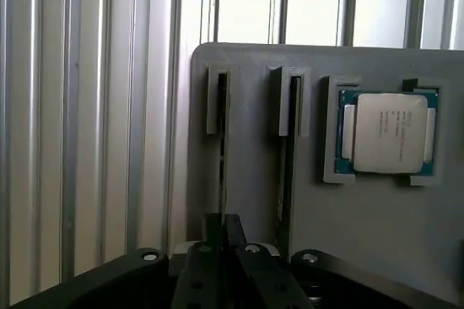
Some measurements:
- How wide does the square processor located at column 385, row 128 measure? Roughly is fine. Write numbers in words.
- Two inches
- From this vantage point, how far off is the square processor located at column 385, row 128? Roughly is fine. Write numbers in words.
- Seven inches
